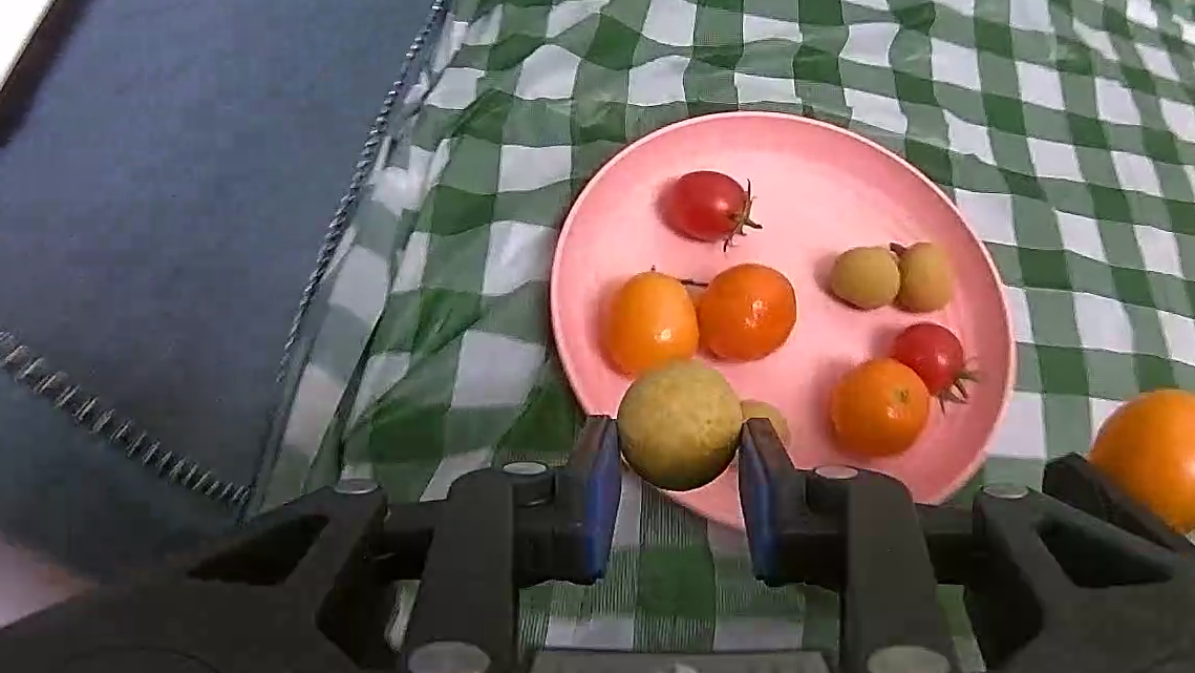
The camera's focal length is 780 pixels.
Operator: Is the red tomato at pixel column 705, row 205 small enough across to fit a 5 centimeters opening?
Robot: Yes
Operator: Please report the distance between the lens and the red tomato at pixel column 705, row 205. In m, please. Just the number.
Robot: 0.340
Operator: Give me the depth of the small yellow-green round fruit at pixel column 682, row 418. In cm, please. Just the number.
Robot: 13.4
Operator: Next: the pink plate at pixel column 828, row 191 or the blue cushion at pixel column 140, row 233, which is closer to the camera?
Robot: blue cushion
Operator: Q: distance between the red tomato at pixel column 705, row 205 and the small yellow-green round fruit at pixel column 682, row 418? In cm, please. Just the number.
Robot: 21.2
